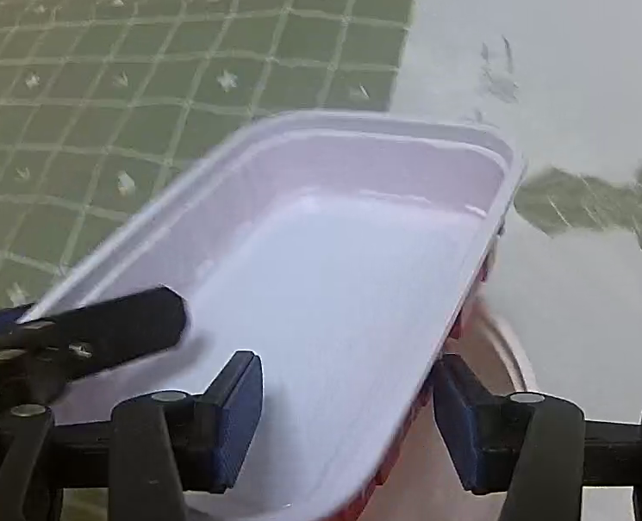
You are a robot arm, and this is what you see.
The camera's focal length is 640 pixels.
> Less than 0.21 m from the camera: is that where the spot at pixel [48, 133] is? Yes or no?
no
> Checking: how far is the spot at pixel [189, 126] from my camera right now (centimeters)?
roughly 45.3 cm
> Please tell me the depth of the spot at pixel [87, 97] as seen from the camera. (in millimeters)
roughly 491 mm
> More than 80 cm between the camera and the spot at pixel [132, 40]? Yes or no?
no
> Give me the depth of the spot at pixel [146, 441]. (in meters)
roughly 0.085 m
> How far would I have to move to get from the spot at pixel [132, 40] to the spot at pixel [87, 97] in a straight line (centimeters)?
roughly 6.9 cm
